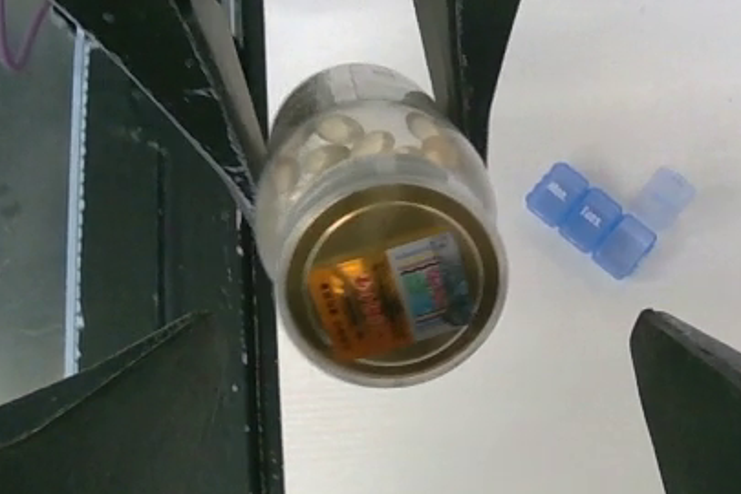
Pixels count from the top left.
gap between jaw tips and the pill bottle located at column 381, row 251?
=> 3.2 centimetres.
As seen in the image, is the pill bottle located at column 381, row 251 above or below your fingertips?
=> Above.
